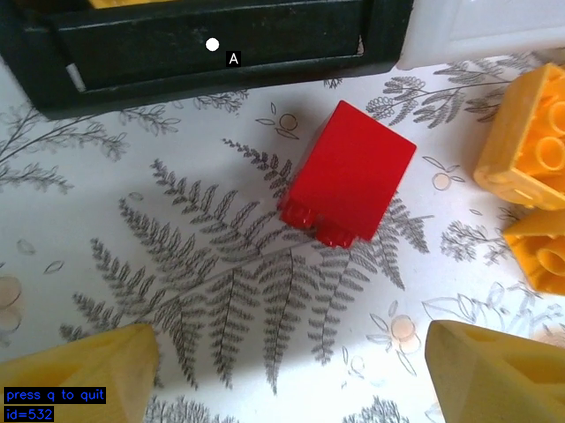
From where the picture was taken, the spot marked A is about 4.1 in away.
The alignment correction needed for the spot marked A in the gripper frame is 0.9 in left and 2.8 in up.
